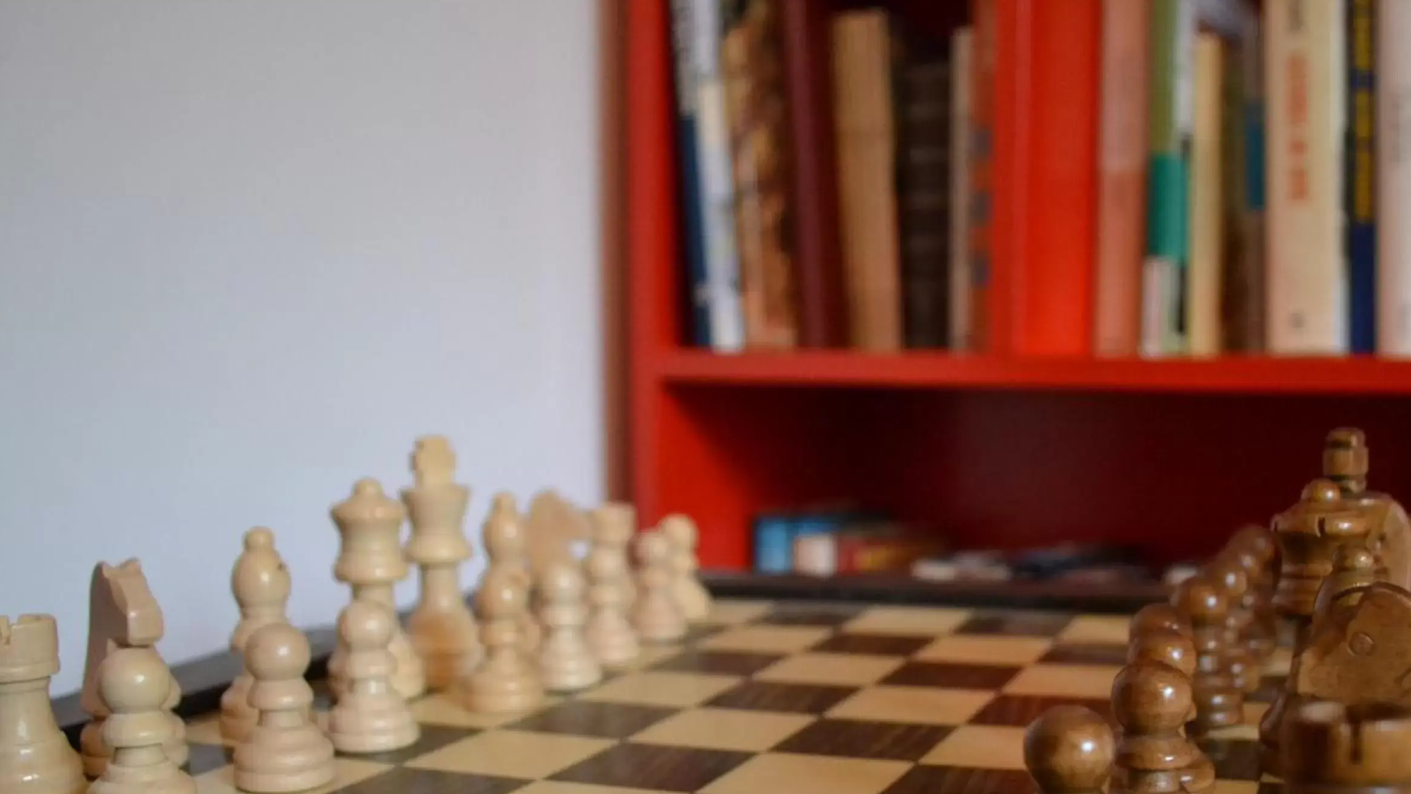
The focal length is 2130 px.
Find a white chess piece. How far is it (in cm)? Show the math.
Location: (439, 567)
Edge pixels: (430, 437), (447, 686)
Span in pixels = sqrt((447 - 430)^2 + (686 - 437)^2) = 250 px
Physical span: about 8.4 cm
Depth = focal length * physical span / span in pixels = 2130 * 8.4 / 250 = 71.6 cm
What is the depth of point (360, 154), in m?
0.804
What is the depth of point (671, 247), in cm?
98.2
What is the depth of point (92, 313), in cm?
67.9
